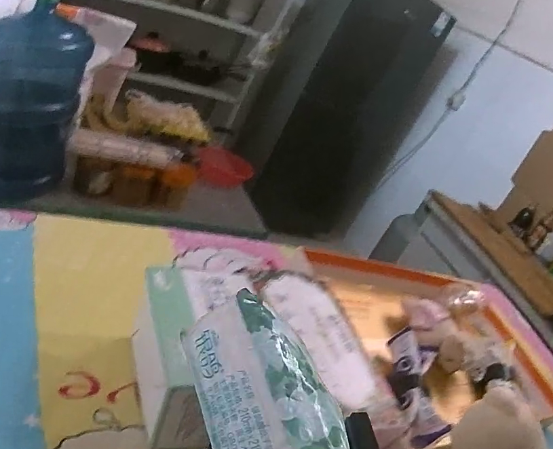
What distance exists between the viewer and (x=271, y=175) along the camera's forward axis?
6.992 ft

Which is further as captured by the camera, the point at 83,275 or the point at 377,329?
the point at 377,329

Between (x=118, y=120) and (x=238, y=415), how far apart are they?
136.5cm

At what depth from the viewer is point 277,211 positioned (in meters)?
2.285

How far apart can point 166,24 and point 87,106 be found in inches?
38.30

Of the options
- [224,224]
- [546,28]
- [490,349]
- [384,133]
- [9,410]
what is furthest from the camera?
[384,133]

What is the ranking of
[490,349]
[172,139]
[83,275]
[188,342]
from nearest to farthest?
[188,342] → [83,275] → [490,349] → [172,139]

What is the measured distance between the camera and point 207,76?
77.17 inches

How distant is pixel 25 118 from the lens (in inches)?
29.52

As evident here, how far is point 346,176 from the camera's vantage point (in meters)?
2.316

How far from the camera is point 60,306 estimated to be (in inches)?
10.65

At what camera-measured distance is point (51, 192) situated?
889 millimetres

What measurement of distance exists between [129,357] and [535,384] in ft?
1.529

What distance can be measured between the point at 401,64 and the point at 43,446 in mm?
2151

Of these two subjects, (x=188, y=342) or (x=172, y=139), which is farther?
(x=172, y=139)

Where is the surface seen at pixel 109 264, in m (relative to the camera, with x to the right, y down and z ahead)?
(-0.139, 0.029, 0.329)

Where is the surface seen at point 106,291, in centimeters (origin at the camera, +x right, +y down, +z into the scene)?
(-13.1, 4.7, 30.2)

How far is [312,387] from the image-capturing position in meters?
0.093

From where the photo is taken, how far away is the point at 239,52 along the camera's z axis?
216.4 centimetres

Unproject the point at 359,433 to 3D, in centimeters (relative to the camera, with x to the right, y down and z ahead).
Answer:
(2.2, 5.4, 9.8)

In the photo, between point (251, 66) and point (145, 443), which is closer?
point (145, 443)

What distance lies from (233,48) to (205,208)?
141.0 cm

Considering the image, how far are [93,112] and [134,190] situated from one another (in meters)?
0.460
